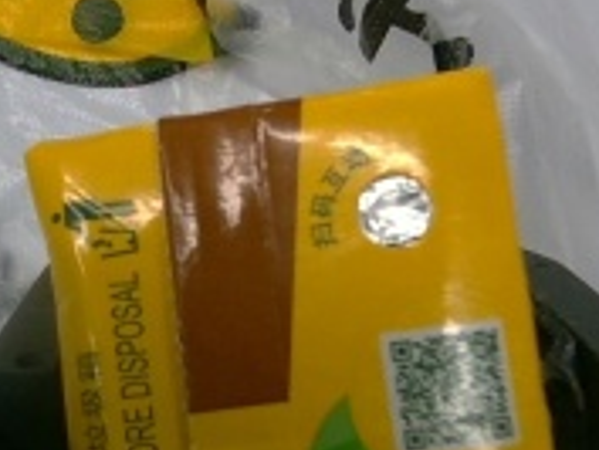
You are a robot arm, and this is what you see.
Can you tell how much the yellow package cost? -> No, I can't tell its price from what I can see.
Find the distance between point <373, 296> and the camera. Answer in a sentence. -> Relative to the camera, point <373, 296> sits at a depth of 2.8 inches.
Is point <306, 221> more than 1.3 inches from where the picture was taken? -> yes
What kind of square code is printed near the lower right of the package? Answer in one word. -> QR
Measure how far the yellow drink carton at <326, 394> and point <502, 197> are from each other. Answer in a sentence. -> distance from the yellow drink carton at <326, 394> to point <502, 197> is roughly 1.0 inches
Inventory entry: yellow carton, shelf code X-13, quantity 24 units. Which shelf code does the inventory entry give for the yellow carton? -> The entry gives the shelf code as X-13.
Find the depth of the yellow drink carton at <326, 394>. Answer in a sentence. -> From where the picture was taken, the yellow drink carton at <326, 394> is about 2.7 inches away.
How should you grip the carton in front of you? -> Grip it gently by its sides so it isn't crushed and nothing inside leaks out.
